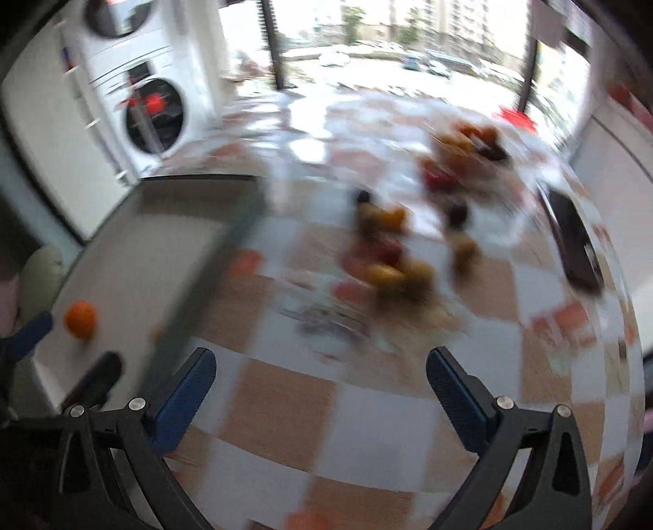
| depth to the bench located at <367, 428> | 5in |
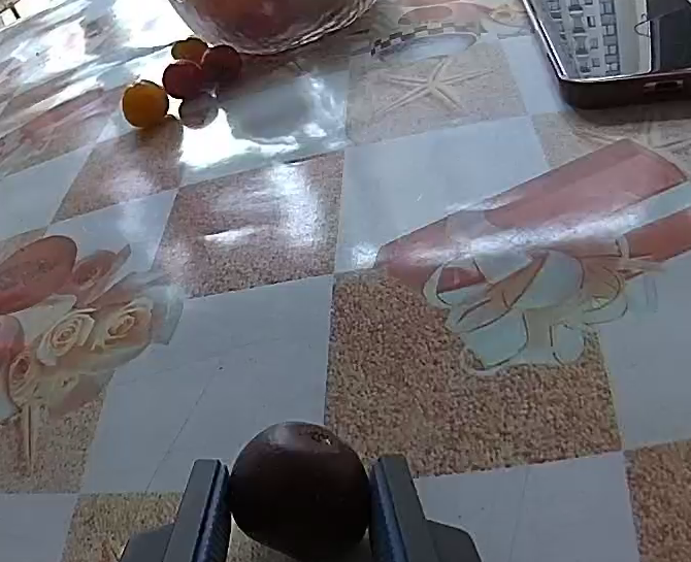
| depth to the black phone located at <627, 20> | 9in |
